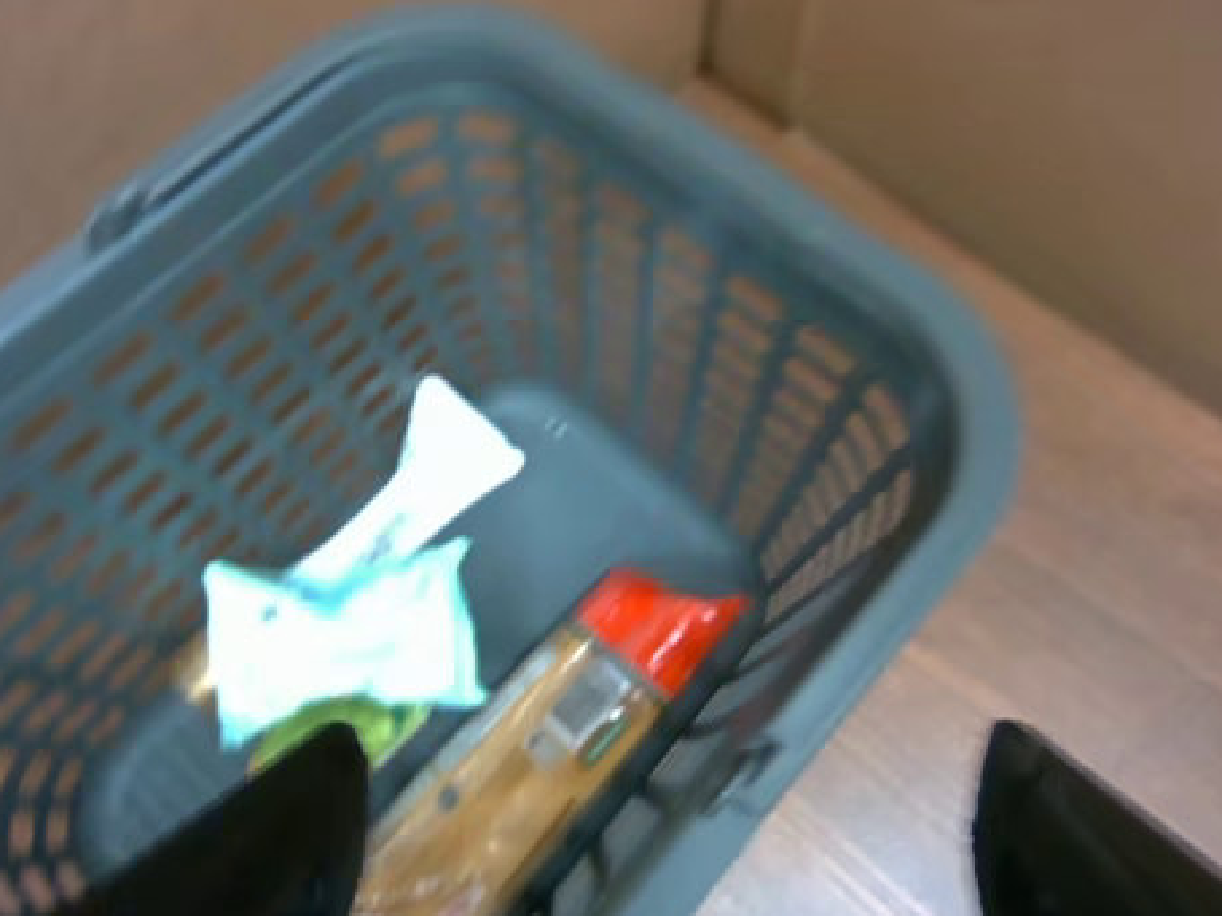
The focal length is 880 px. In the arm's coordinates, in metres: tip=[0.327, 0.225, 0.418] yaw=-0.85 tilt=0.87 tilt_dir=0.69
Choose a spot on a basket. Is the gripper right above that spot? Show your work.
Basket: at (452, 208)
Where the gripper would land: (625, 828)
Offset right in the image ≈ -0.086 m
Offset up in the image ≈ 0.259 m
Image right, in the arm's axes = (cos(yaw), sin(yaw)) = (cos(-0.85), sin(-0.85)) = (0.660, -0.751)
Image up, in the arm's axes = (-sin(yaw), cos(yaw)) = (0.751, 0.660)
Move = offset right × image right + offset up × image up = -0.086 × (0.660, -0.751) + 0.259 × (0.751, 0.660) = (0.138, 0.236) m
Target = tip + move = (0.327, 0.225) + (0.138, 0.236) = (0.465, 0.461) m
Distance to move = √(0.138² + 0.236²) = 0.273 m
Lined up (within 0.02 m)? 0.273 ≥ 0.02, so no
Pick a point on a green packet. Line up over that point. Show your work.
Green packet: at (388, 723)
Where the gripper would land: (625, 828)
Offset right in the image ≈ -0.121 m
Offset up in the image ≈ 0.048 m
Image right, in the arm's axes = (cos(yaw), sin(yaw)) = (cos(-0.85), sin(-0.85)) = (0.660, -0.751)
Image up, in the arm's axes = (-sin(yaw), cos(yaw)) = (0.751, 0.660)
Move = offset right × image right + offset up × image up = -0.121 × (0.660, -0.751) + 0.048 × (0.751, 0.660) = (-0.044, 0.123) m
Target = tip + move = (0.327, 0.225) + (-0.044, 0.123) = (0.283, 0.348) m
Distance to move = √((-0.044)² + 0.123²) = 0.131 m
Lined up already (within 0.02 m)? 0.131 ≥ 0.02, so no
